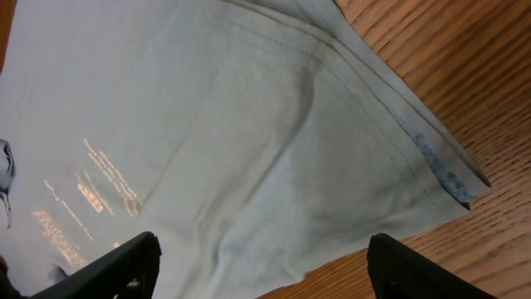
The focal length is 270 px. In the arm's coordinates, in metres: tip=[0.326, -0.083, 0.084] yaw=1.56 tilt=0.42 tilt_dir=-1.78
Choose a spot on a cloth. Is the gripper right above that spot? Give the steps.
Cloth: at (212, 124)
Going straight down, the gripper lands at: (321, 157)
Offset right in the picture ≈ -0.084 m
Offset up in the picture ≈ 0.012 m
Picture right, in the arm's axes = (cos(yaw), sin(yaw)) = (cos(1.56), sin(1.56)) = (0.011, 1.000)
Picture up, in the arm's axes = (-sin(yaw), cos(yaw)) = (-1.000, 0.011)
Move = offset right × picture right + offset up × picture up = -0.084 × (0.011, 1.000) + 0.012 × (-1.000, 0.011) = (-0.013, -0.084) m
Target = tip + move = (0.326, -0.083) + (-0.013, -0.084) = (0.313, -0.167) m
Length of the move = √((-0.013)² + (-0.084)²) = 0.085 m
Lined up (within 0.02 m)? 0.085 ≥ 0.02, so no
